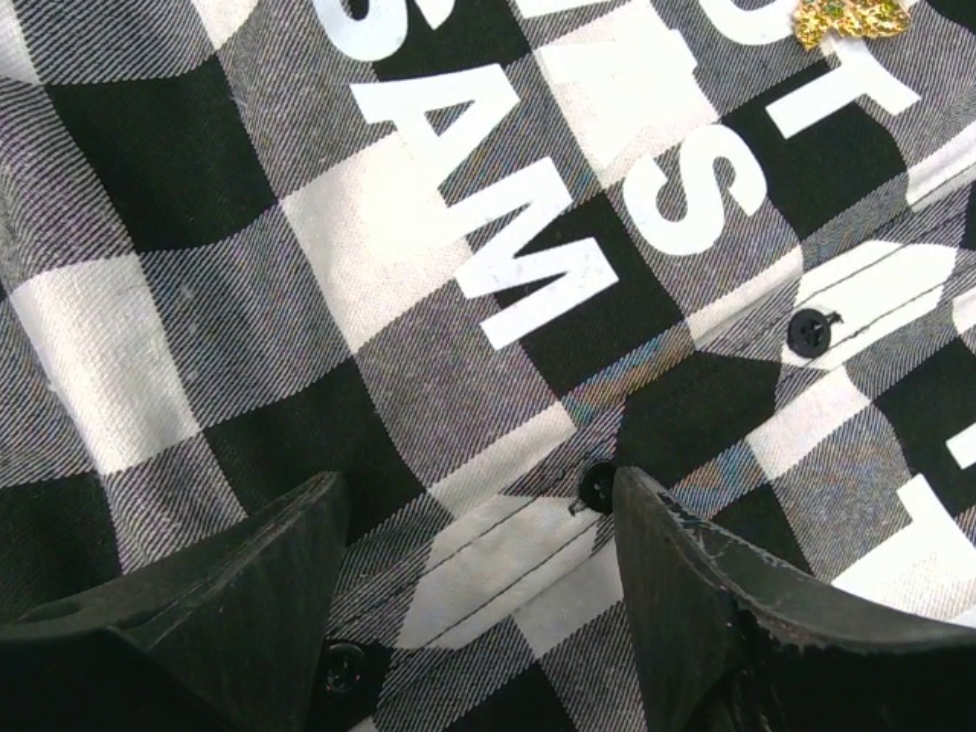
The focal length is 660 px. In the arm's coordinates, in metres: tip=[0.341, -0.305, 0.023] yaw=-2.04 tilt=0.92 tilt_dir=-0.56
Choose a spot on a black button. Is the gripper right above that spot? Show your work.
Black button: at (812, 324)
Where the gripper would land: (478, 481)
Gap right in the picture ≈ 0.085 m
Gap up in the picture ≈ 0.040 m
Picture right, in the arm's axes = (cos(yaw), sin(yaw)) = (cos(-2.04), sin(-2.04)) = (-0.452, -0.892)
Picture up, in the arm's axes = (-sin(yaw), cos(yaw)) = (0.892, -0.452)
Move = gap right × picture right + gap up × picture up = 0.085 × (-0.452, -0.892) + 0.040 × (0.892, -0.452) = (-0.003, -0.094) m
Goal = tip + move = (0.341, -0.305) + (-0.003, -0.094) = (0.338, -0.399) m
Length of the move = √((-0.003)² + (-0.094)²) = 0.094 m
Lined up (within 0.02 m)? 0.094 ≥ 0.02, so no
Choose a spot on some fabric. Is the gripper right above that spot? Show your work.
Fabric: at (417, 247)
Where the gripper would land: (478, 481)
Gap right in the picture ≈ -0.015 m
Gap up in the picture ≈ 0.053 m
Picture right, in the arm's axes = (cos(yaw), sin(yaw)) = (cos(-2.04), sin(-2.04)) = (-0.452, -0.892)
Picture up, in the arm's axes = (-sin(yaw), cos(yaw)) = (0.892, -0.452)
Move = gap right × picture right + gap up × picture up = -0.015 × (-0.452, -0.892) + 0.053 × (0.892, -0.452) = (0.054, -0.011) m
Goal = tip + move = (0.341, -0.305) + (0.054, -0.011) = (0.395, -0.316) m
Length of the move = √(0.054² + (-0.011)²) = 0.055 m
Lined up (within 0.02 m)? 0.055 ≥ 0.02, so no
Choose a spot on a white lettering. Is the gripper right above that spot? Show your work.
White lettering: at (534, 191)
Where the gripper would land: (478, 481)
Gap right in the picture ≈ 0.013 m
Gap up in the picture ≈ 0.070 m
Picture right, in the arm's axes = (cos(yaw), sin(yaw)) = (cos(-2.04), sin(-2.04)) = (-0.452, -0.892)
Picture up, in the arm's axes = (-sin(yaw), cos(yaw)) = (0.892, -0.452)
Move = gap right × picture right + gap up × picture up = 0.013 × (-0.452, -0.892) + 0.070 × (0.892, -0.452) = (0.057, -0.043) m
Goal = tip + move = (0.341, -0.305) + (0.057, -0.043) = (0.398, -0.348) m
Length of the move = √(0.057² + (-0.043)²) = 0.071 m
Lined up (within 0.02 m)? 0.071 ≥ 0.02, so no
